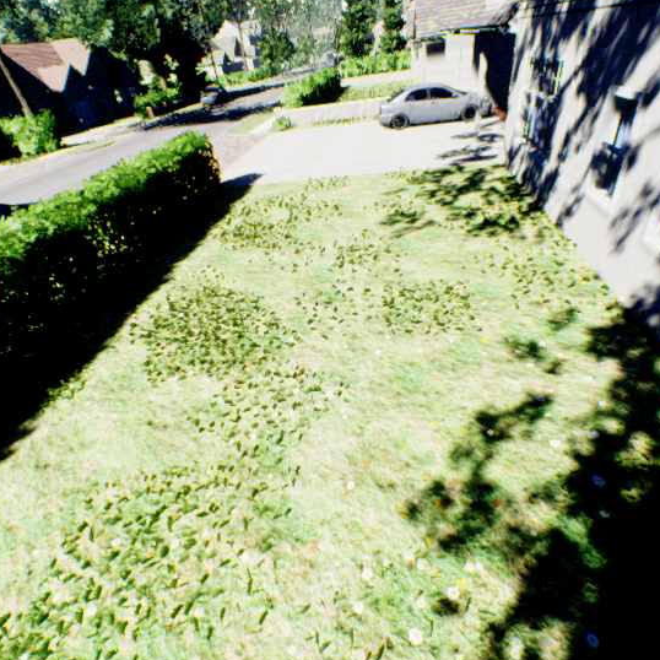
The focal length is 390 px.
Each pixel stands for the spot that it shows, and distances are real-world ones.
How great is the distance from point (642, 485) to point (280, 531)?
3.31 metres

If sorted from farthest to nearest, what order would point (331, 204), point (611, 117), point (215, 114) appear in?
point (215, 114) > point (331, 204) > point (611, 117)

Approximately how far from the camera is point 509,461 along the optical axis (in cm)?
397

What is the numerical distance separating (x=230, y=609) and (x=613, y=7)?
8.97m

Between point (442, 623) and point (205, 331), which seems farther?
point (205, 331)

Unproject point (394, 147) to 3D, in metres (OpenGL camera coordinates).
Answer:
(2.52, 7.18, -15.32)

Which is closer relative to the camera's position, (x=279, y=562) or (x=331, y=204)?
(x=279, y=562)

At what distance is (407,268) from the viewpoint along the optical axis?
7.41m

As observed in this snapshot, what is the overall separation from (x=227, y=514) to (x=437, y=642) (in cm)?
207

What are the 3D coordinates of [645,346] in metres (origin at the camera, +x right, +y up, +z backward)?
(3.98, -0.20, -5.04)

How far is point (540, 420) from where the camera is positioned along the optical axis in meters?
4.33

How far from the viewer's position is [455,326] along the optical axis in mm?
5806

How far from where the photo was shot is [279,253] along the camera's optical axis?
866 centimetres

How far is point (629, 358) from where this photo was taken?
193 inches

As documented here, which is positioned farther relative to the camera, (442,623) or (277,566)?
(277,566)

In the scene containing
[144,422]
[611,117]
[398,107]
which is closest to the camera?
[144,422]

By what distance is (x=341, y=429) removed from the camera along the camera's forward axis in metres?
4.53

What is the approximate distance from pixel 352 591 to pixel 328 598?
202 millimetres

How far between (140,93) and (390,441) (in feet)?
205

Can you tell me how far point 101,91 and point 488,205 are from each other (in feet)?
169

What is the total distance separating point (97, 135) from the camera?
105 ft

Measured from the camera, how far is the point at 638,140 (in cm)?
529

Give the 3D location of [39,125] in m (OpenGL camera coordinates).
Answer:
(-19.12, 13.50, -25.22)
